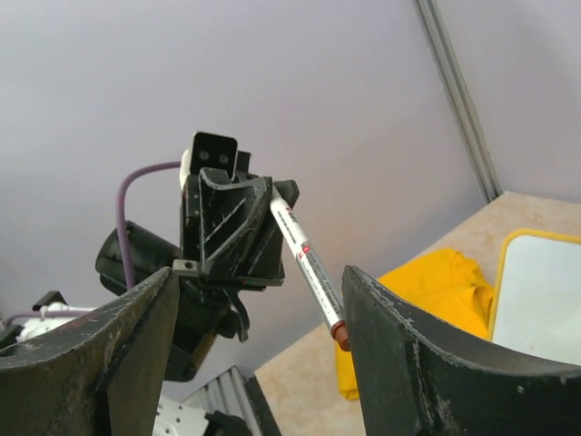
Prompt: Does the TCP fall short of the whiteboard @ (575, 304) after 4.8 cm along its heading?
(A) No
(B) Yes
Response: (B)

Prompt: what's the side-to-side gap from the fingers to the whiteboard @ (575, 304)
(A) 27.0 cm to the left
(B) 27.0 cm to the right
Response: (B)

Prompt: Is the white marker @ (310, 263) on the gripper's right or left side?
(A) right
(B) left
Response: (A)

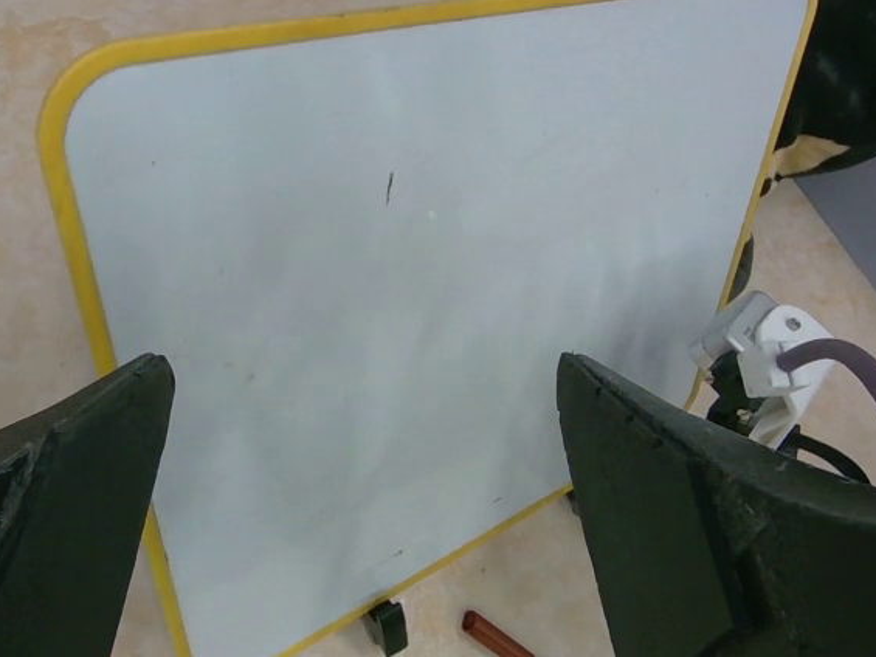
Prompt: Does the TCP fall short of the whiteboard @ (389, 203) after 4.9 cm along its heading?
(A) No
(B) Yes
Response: (B)

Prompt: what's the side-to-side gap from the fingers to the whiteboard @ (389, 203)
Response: 0.9 cm to the right

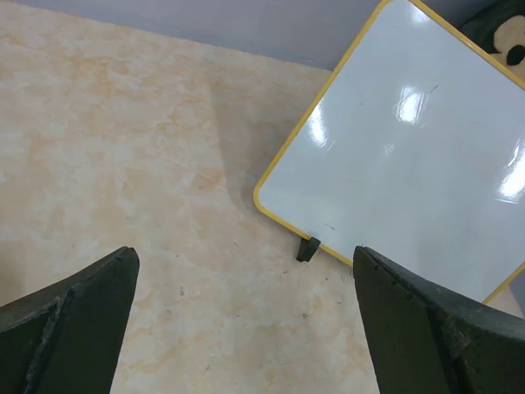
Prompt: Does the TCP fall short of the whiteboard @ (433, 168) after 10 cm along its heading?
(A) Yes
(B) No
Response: (A)

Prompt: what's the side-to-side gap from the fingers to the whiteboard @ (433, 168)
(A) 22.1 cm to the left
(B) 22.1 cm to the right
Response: (B)

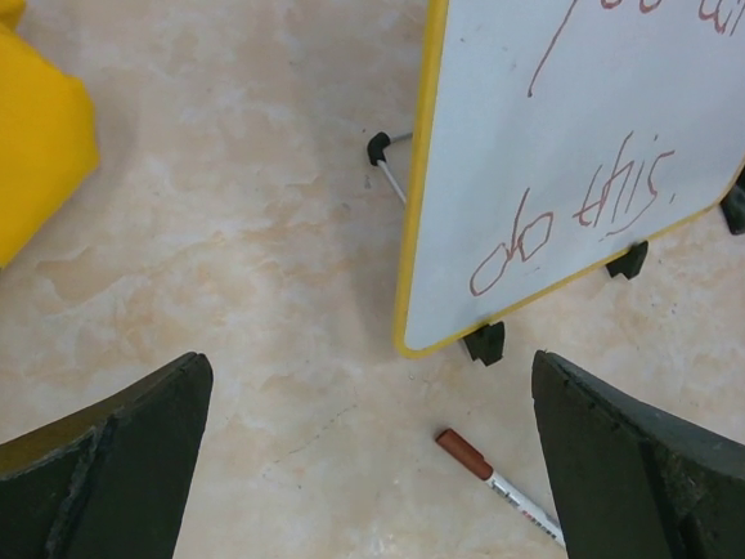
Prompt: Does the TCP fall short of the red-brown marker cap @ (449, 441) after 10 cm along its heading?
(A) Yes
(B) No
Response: (B)

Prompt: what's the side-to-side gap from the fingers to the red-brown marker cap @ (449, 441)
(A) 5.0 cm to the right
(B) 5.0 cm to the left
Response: (A)

